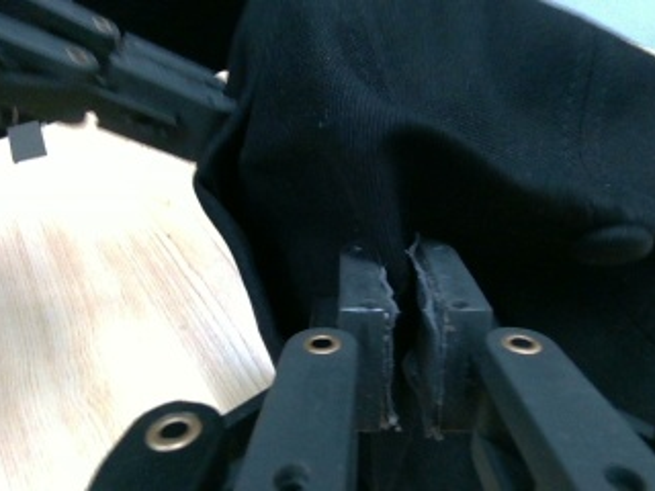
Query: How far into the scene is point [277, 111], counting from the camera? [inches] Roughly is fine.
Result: 4 in
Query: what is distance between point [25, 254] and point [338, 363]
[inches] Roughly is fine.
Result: 10 in
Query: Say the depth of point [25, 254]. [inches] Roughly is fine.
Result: 10 in
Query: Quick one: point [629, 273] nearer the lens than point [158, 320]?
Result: Yes
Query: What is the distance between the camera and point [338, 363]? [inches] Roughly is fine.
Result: 3 in
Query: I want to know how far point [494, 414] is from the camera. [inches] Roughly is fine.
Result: 3 in
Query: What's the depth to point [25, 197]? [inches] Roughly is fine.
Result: 11 in
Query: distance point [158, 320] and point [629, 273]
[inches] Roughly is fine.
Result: 8 in
